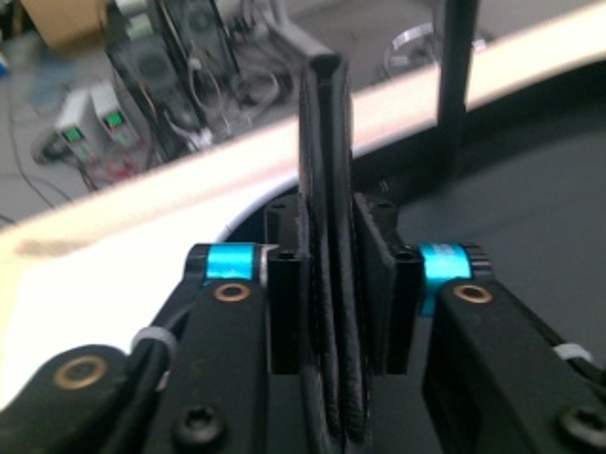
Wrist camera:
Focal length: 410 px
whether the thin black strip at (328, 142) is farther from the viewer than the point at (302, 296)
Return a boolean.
true
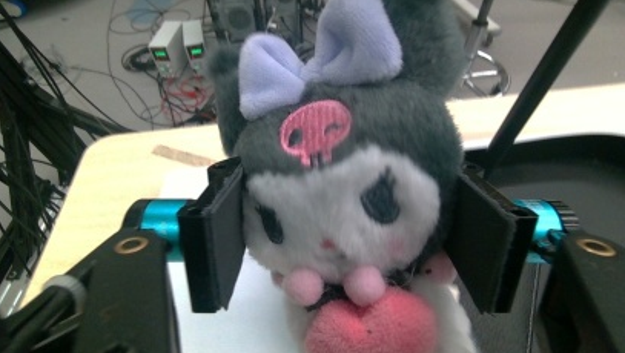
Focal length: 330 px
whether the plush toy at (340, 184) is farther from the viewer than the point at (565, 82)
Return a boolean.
false
